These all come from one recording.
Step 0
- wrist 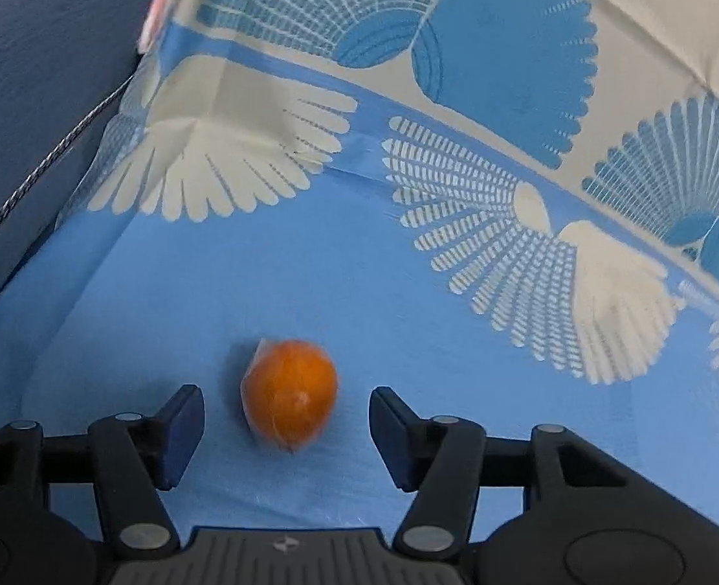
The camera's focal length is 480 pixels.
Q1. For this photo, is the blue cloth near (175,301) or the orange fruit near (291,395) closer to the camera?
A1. the orange fruit

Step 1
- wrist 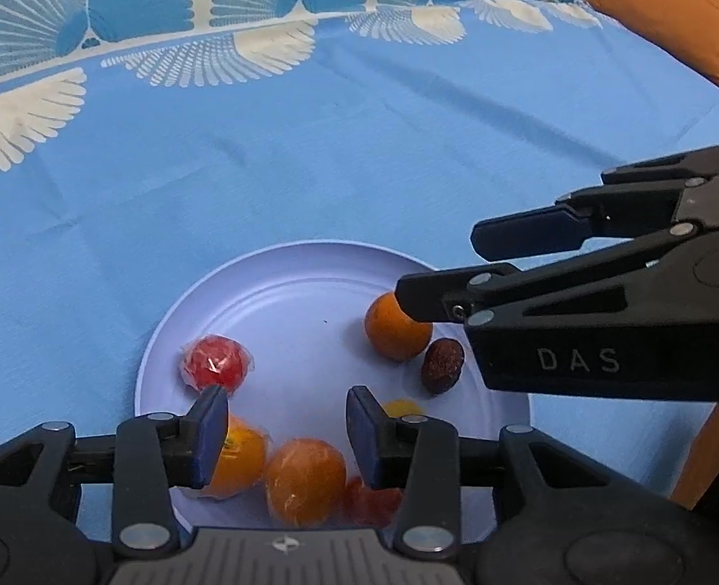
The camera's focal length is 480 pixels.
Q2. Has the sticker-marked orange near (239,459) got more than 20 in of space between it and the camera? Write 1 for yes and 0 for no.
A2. 0

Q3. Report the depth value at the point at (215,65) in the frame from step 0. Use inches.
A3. roughly 10.8 in

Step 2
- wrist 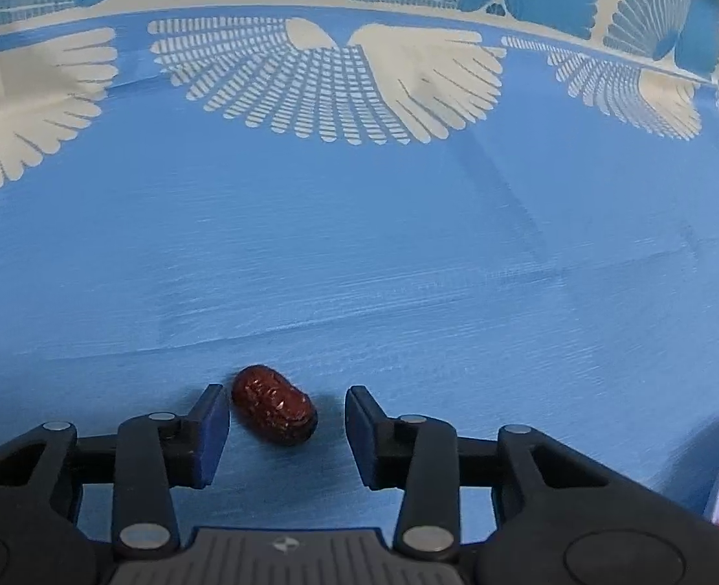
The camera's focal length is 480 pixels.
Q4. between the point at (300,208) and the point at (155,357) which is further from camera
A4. the point at (300,208)

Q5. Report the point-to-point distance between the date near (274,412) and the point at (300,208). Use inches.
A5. roughly 4.6 in

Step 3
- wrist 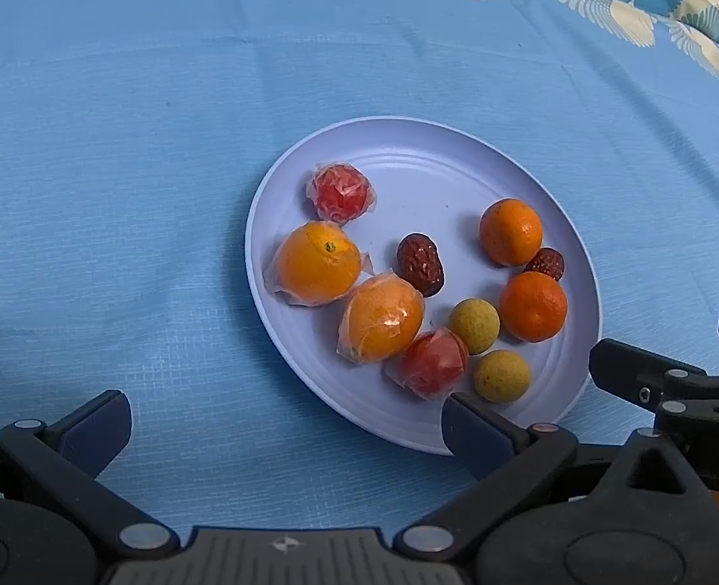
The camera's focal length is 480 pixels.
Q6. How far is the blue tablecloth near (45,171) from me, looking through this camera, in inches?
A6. roughly 9.3 in

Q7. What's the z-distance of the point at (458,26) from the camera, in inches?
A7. roughly 16.4 in

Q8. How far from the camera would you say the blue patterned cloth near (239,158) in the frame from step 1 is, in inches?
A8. roughly 15.0 in

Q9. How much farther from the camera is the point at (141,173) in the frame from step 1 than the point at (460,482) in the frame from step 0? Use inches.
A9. 10.8 in

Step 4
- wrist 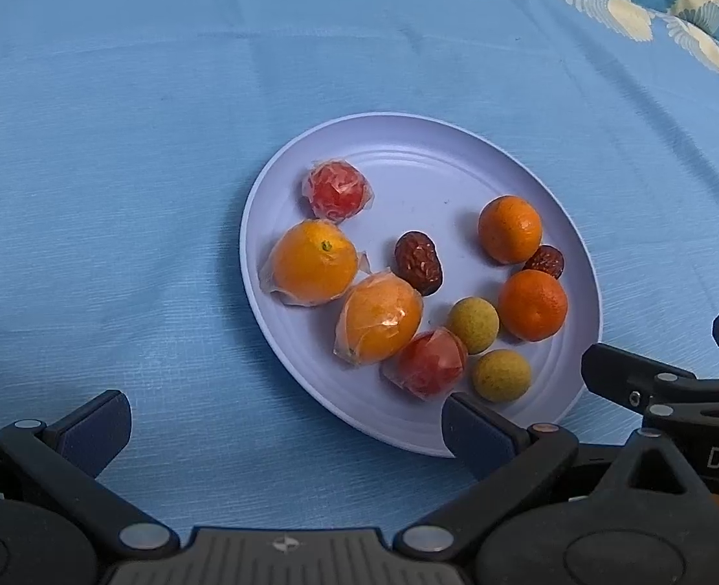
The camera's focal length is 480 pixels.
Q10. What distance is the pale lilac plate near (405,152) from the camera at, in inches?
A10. roughly 11.5 in

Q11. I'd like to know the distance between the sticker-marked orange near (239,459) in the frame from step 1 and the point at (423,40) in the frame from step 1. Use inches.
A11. roughly 24.8 in

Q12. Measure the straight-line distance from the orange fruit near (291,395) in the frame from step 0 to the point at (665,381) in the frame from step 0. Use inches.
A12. roughly 11.3 in

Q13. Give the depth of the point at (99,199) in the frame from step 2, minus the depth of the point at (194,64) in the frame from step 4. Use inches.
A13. -2.9 in

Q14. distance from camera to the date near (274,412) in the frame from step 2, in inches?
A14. roughly 6.5 in

